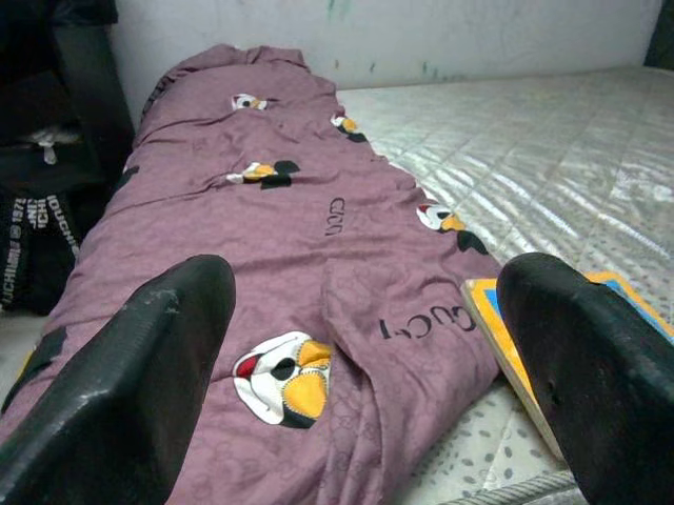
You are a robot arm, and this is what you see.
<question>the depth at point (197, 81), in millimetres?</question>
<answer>1133 mm</answer>
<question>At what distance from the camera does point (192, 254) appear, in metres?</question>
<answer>0.531 m</answer>
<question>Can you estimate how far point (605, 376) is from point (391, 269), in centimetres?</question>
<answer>35.7 cm</answer>
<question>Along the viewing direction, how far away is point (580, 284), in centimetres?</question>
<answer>7.6 cm</answer>
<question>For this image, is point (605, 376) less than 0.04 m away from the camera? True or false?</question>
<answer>false</answer>
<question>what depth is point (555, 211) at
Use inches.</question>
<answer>25.0 in</answer>
